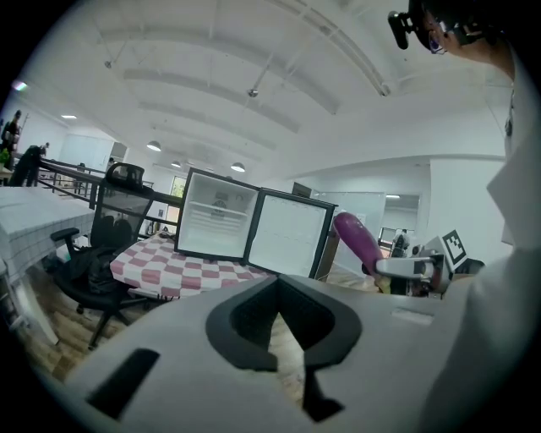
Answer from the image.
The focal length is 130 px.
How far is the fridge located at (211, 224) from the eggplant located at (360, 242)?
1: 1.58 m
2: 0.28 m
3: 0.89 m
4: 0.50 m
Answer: 3
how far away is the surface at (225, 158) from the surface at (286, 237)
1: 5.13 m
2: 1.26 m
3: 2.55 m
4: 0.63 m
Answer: 1
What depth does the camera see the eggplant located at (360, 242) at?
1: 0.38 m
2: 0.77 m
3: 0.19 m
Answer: 3
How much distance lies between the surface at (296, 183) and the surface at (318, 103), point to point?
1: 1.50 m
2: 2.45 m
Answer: 2
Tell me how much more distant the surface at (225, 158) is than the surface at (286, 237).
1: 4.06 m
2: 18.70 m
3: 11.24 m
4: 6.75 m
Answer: 1
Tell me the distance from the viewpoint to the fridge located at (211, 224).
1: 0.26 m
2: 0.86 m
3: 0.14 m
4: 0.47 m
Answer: 2
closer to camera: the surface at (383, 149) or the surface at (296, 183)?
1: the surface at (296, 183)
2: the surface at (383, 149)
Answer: 2
